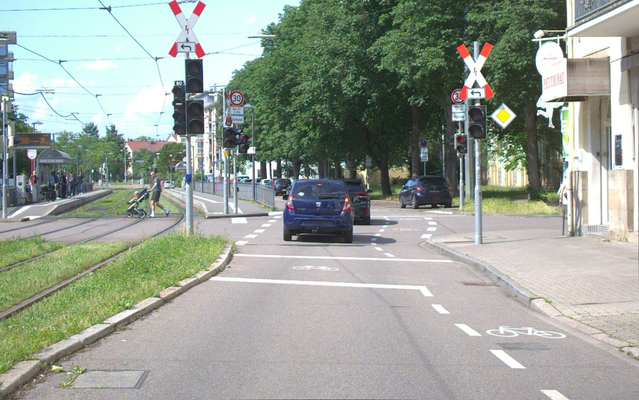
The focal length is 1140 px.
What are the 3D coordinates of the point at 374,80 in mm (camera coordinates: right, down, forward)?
(2864, -5712, 56717)

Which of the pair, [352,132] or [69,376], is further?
[352,132]

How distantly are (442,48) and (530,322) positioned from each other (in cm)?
3281

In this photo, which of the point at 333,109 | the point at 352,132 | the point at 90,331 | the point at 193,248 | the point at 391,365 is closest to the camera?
the point at 391,365

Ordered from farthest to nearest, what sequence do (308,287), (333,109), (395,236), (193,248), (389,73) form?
(333,109), (389,73), (395,236), (193,248), (308,287)

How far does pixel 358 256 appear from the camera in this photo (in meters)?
22.0

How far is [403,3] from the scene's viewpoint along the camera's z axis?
5544cm

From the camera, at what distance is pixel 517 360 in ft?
32.3

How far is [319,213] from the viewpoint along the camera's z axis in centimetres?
2717

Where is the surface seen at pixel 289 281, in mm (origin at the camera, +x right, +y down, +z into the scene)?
(-406, 1227, 16479)

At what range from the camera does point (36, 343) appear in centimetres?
938

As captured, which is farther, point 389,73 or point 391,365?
point 389,73

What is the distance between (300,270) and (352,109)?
48.5 m

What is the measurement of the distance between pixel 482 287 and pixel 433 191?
108ft

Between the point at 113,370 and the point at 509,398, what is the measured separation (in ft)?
9.98

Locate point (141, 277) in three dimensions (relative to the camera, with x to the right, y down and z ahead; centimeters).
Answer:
(-239, 110, 1556)

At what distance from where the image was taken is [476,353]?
10156 mm

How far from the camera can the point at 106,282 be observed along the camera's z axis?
15.1m

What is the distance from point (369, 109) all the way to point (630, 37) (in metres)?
44.1

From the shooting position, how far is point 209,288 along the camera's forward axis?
1486 cm

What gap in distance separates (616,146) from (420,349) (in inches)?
668

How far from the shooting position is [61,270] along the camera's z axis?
1737 centimetres

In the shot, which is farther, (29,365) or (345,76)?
(345,76)
